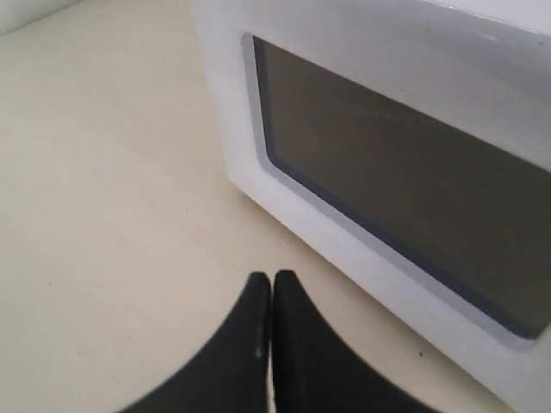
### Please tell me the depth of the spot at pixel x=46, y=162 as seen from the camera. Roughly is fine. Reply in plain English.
Roughly 53 cm.

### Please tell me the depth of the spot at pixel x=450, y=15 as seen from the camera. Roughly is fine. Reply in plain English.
Roughly 18 cm.

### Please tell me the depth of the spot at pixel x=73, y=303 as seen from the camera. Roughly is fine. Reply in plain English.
Roughly 38 cm.

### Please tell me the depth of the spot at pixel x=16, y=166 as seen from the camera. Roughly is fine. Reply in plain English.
Roughly 53 cm.

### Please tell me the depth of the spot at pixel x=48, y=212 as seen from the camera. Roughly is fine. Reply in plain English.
Roughly 47 cm.

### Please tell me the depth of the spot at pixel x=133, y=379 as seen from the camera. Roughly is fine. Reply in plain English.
Roughly 33 cm.

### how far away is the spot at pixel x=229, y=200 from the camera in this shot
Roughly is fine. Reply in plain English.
It's roughly 46 cm from the lens.

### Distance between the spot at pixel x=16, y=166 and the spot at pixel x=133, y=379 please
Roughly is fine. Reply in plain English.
Around 34 cm.

